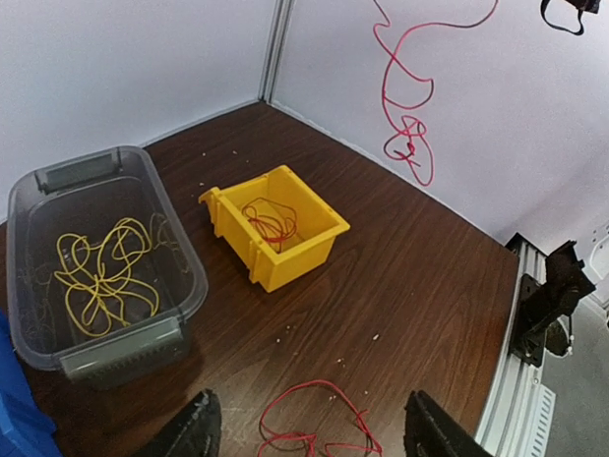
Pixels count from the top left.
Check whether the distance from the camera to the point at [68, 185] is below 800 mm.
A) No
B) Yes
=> B
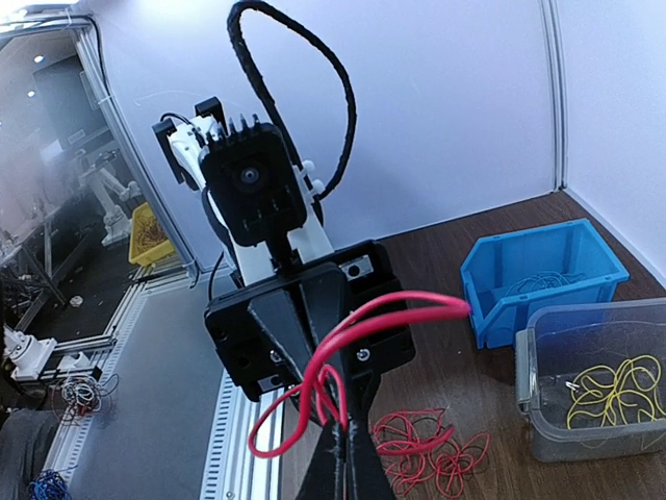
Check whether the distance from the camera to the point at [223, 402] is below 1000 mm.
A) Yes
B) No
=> A
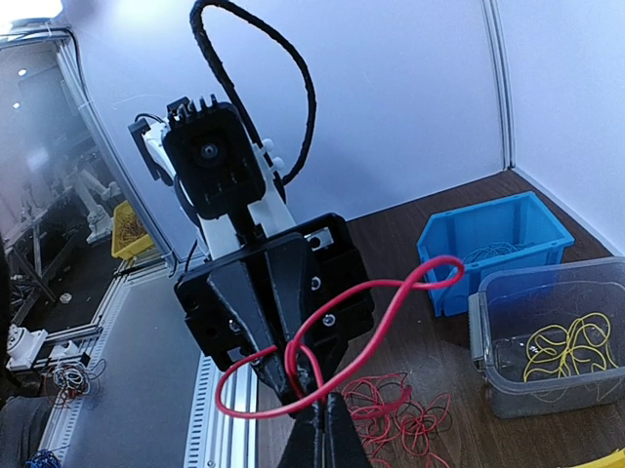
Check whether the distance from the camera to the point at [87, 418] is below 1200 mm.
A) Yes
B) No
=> A
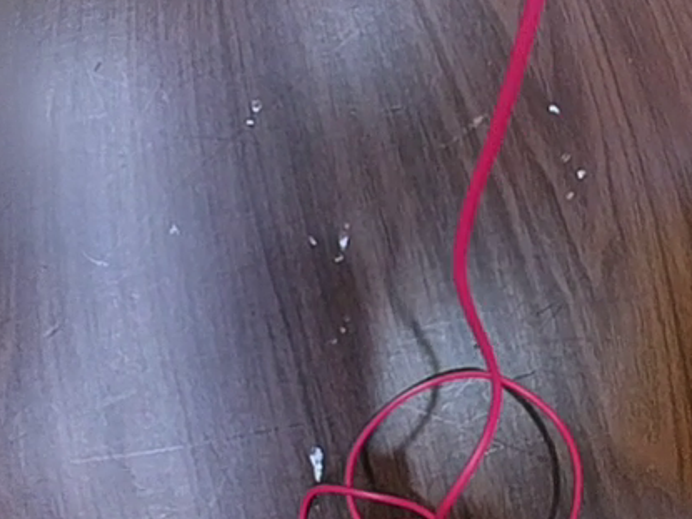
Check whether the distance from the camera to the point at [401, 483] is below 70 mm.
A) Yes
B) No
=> B
